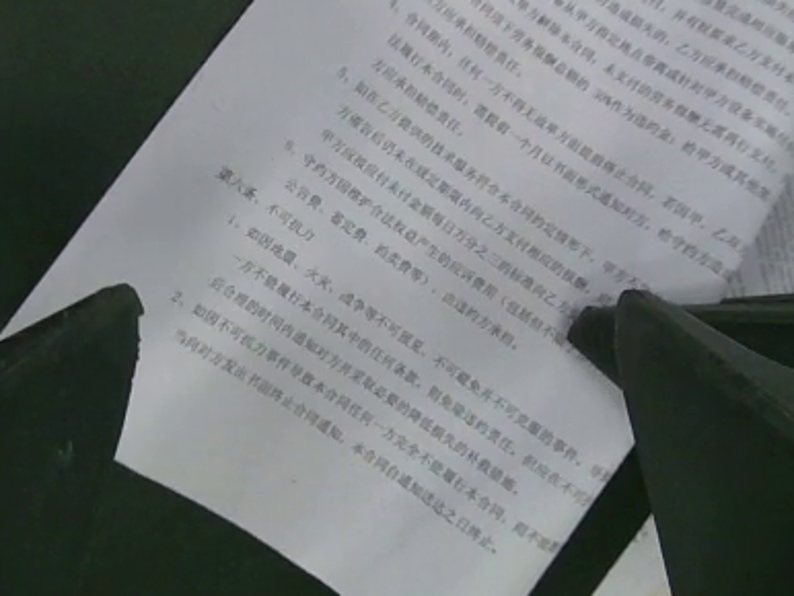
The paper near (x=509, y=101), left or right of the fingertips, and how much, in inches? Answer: I'd say 1.5 inches to the right.
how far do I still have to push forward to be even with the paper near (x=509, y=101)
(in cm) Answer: 11.1 centimeters forward.
